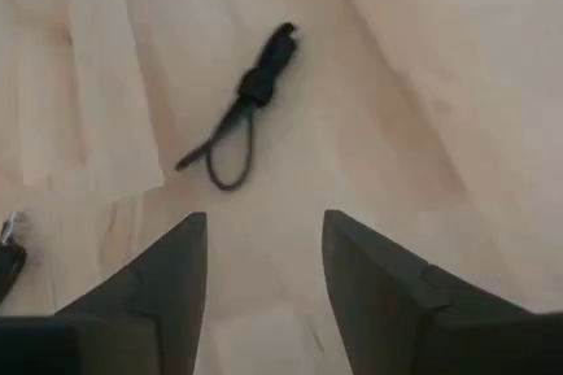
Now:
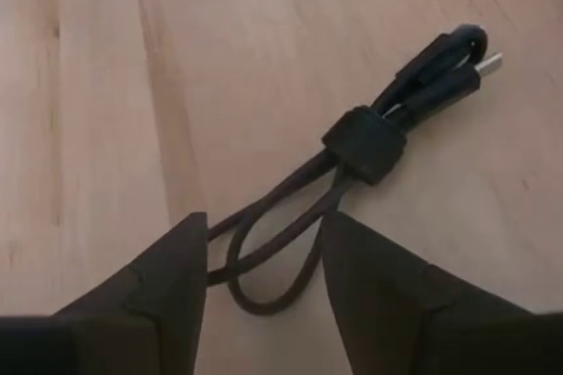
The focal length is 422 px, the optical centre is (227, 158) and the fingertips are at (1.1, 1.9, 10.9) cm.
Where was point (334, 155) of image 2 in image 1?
[243, 95]
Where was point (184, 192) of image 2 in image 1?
[168, 137]
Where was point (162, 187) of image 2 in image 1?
[152, 136]
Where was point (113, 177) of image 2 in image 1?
[119, 133]
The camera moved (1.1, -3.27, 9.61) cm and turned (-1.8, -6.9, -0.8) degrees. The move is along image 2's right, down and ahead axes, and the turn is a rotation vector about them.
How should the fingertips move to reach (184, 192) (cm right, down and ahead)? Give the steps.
Match in image 1: (168, 137)
Lens distortion: small
Corrected for the turn = (168, 137) rotated by (1.8, 6.9, 0.8) degrees = (220, 123)
Parallax in y = 123 - 192 = -69 px
Pixels from centre = 123 - 158 = -35 px
Depth = (focal length * move down - pixels from centre * move ahead) / parallax = (422 * (-3.27) - (-35) * 9.61) / (-69) = (-1379.94 - (-336.35)) / (-69) = -1043.59 / (-69) = 15.1 cm
Right of the camera = (x - centre x) * depth / focal length = (184 - 227) * 15.1 / 422 = -1.5 cm
Down from the camera = (y - centre y) * depth / focal length = (192 - 158) * 15.1 / 422 = 1.2 cm
Offset = (right, down, depth) - fingertips = (-1.5, 1.2, 15.1) - (1.1, 1.9, 10.9) = (-2.6, -0.7, 4.2) cm
Between the fingers? no
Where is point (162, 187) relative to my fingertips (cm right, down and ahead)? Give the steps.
Match in image 1: (152, 136)
Lens distortion: small
Corrected for the turn = (152, 136) rotated by (1.8, 6.9, 0.8) degrees = (204, 122)
Parallax in y = 122 - 187 = -65 px
Pixels from centre = 122 - 158 = -36 px
Depth = (focal length * move down - pixels from centre * move ahead) / parallax = (422 * (-3.27) - (-36) * 9.61) / (-65) = (-1379.94 - (-345.96)) / (-65) = -1033.98 / (-65) = 15.9 cm
Right of the camera = (x - centre x) * depth / focal length = (162 - 227) * 15.9 / 422 = -2.4 cm
Down from the camera = (y - centre y) * depth / focal length = (187 - 158) * 15.9 / 422 = 1.1 cm
Offset = (right, down, depth) - fingertips = (-2.4, 1.1, 15.9) - (1.1, 1.9, 10.9) = (-3.5, -0.8, 5.0) cm
Between the fingers? no
